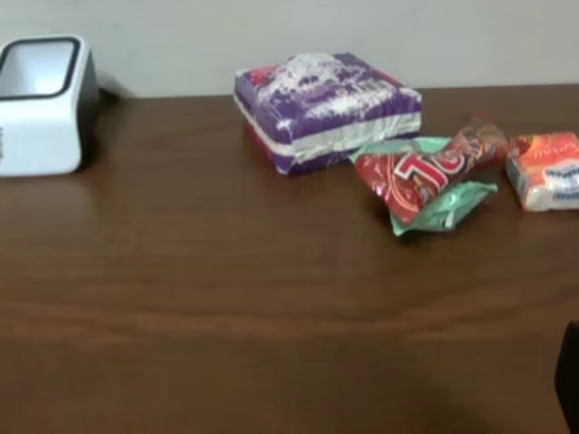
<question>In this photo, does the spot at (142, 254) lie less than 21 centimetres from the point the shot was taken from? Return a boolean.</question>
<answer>false</answer>
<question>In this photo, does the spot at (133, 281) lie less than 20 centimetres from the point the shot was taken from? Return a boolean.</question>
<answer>false</answer>
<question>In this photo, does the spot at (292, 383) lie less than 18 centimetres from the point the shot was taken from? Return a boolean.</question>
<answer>false</answer>
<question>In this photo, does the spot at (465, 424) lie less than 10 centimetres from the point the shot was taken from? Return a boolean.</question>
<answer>false</answer>
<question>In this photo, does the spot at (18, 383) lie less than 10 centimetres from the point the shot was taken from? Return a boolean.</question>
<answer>false</answer>
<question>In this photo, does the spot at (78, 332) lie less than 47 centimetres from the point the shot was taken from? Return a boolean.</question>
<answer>true</answer>
